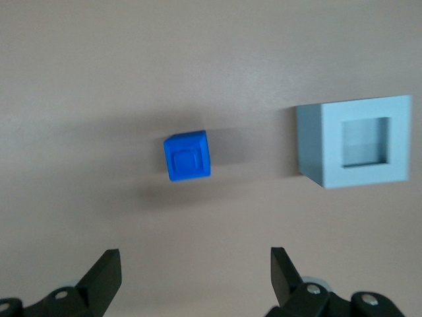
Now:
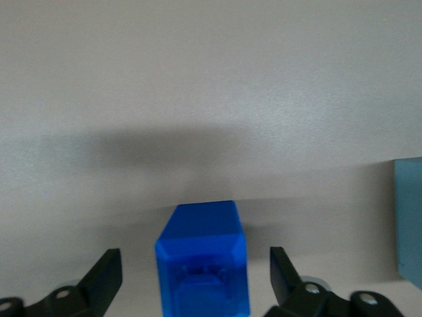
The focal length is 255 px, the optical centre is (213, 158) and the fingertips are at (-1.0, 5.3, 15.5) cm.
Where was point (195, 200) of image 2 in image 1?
[182, 131]
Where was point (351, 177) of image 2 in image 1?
[272, 116]
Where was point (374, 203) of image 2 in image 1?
[285, 131]
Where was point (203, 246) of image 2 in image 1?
[185, 141]
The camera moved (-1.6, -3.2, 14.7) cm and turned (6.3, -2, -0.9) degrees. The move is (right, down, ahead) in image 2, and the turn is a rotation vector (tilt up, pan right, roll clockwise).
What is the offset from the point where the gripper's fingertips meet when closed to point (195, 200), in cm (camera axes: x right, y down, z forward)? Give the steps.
Match in image 1: (182, 131)
Lens distortion: small
With the camera's turn undone = (182, 131) rotated by (-6.3, 2, 0.9) degrees = (191, 159)
Parallax in y = 159 − 200 = -41 px
Pixels from centre = 159 − 158 = 1 px
Depth = (focal length × move down − pixels from centre × move ahead) / parallax = (255 × (-3.2) − 1 × 14.7) / (-41) = (-816 − 14.7) / (-41) = -830.7 / (-41) = 20.3 cm
Right of the camera = (x − centre x) × depth / focal length = (195 − 213) × 20.3 / 255 = -1.4 cm
Down from the camera = (y − centre y) × depth / focal length = (200 − 158) × 20.3 / 255 = 3.3 cm
Offset = (right, down, depth) − fingertips = (-1.4, 3.3, 20.3) − (-1.0, 5.3, 15.5) = (-0.4, -2.0, 4.8) cm
Would the fingertips close on that exact spot? no
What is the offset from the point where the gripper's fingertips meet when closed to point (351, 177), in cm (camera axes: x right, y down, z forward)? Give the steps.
Match in image 1: (272, 116)
Lens distortion: small
With the camera's turn undone = (272, 116) rotated by (-6.3, 2, 0.9) degrees = (281, 145)
Parallax in x = 281 − 351 = -70 px
Pixels from centre = 281 − 213 = 68 px
Depth = (focal length × move right − pixels from centre × move ahead) / parallax = (255 × (-1.6) − 68 × 14.7) / (-70) = (-408 − 999.6) / (-70) = -1407.6 / (-70) = 20.1 cm
Right of the camera = (x − centre x) × depth / focal length = (351 − 213) × 20.1 / 255 = 10.9 cm
Down from the camera = (y − centre y) × depth / focal length = (177 − 158) × 20.1 / 255 = 1.5 cm
Offset = (right, down, depth) − fingertips = (10.9, 1.5, 20.1) − (-1.0, 5.3, 15.5) = (11.9, -3.8, 4.6) cm
Would the fingertips close on that exact spot? no
